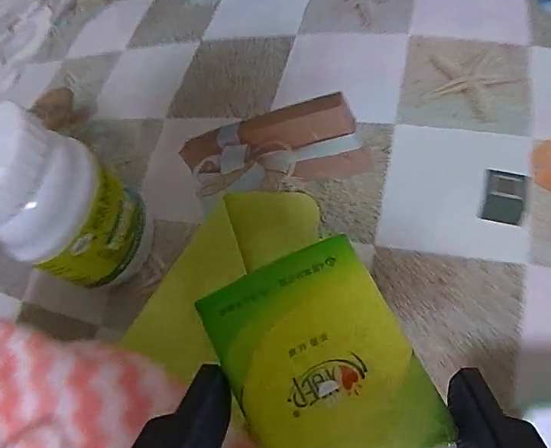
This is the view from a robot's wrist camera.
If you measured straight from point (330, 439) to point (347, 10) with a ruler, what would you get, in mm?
approx 241 millimetres

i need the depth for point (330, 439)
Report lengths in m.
Approximately 0.099 metres.

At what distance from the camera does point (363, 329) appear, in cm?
It's roughly 11.1 centimetres from the lens.

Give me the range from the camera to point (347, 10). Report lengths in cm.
I'd estimate 25.9 centimetres.

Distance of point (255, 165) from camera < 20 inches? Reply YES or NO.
YES

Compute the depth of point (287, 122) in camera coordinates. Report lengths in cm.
About 23.9 centimetres.

